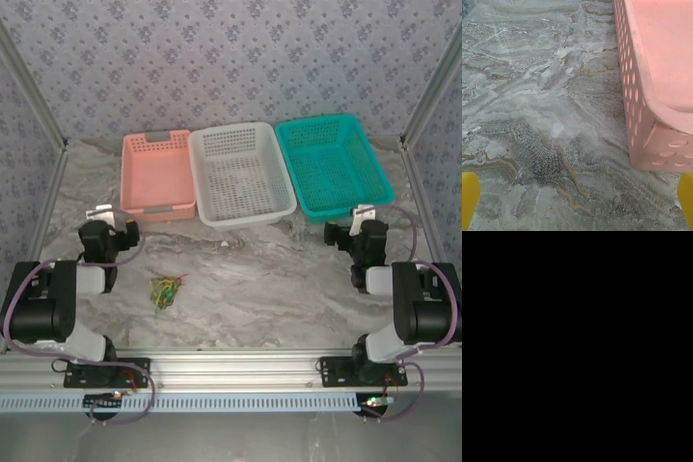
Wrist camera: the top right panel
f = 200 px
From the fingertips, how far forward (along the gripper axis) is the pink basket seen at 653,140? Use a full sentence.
For the fingertips to be even with the pink basket seen at 653,140, the arm must advance 0.018 m.
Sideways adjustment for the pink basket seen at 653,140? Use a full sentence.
The lateral offset of the pink basket seen at 653,140 from the gripper fingertips is 0.039 m to the right.
